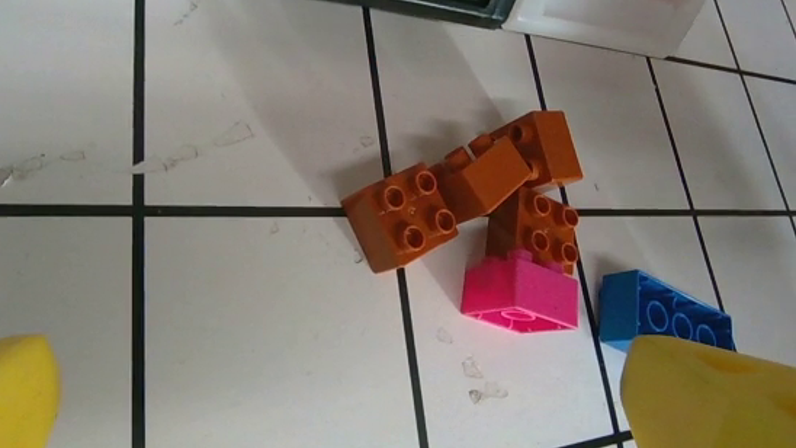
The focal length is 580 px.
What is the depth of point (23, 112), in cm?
18.5
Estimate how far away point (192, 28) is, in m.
0.222
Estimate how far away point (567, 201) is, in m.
0.281
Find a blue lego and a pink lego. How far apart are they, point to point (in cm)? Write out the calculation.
Blue lego: at (660, 312), depth ≈ 25.7 cm
Pink lego: at (522, 290), depth ≈ 21.1 cm
Gap in the image plane ≈ 8.1 cm
Depth gap = 25.7 − 21.1 = 4.6 cm
Total distance = √(gap in the image plane² + depth gap²) = √(8.1² + 4.6²) = 9.3 cm
